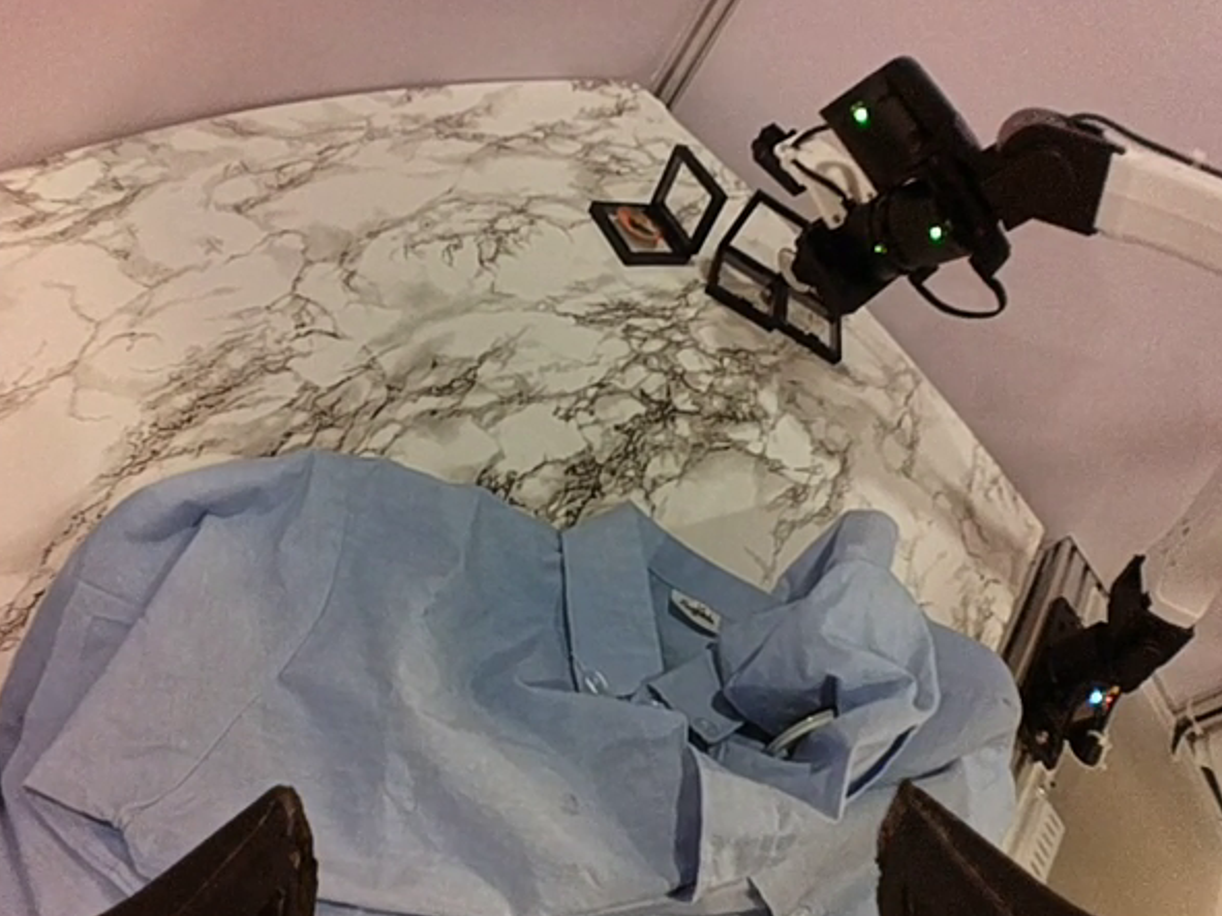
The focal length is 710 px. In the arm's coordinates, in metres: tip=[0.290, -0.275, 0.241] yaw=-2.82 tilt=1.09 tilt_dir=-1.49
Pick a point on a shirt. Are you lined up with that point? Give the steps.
Shirt: at (522, 716)
Where the gripper would land if it went straight down: (389, 866)
Gap right in the picture: about 0.052 m
Gap up in the picture: about 0.070 m
Picture right, in the arm's axes = (cos(yaw), sin(yaw)) = (cos(-2.82), sin(-2.82)) = (-0.949, -0.316)
Picture up, in the arm's axes = (-sin(yaw), cos(yaw)) = (0.316, -0.949)
Move = gap right * picture right + gap up * picture up = 0.052 * (-0.949, -0.316) + 0.070 * (0.316, -0.949) = (-0.027, -0.083) m
Target = tip + move = (0.290, -0.275) + (-0.027, -0.083) = (0.263, -0.358) m
Distance to move = sqrt((-0.027)^2 + (-0.083)^2) = 0.087 m
Lined up (within 0.02 m)? 0.087 >= 0.02, so no
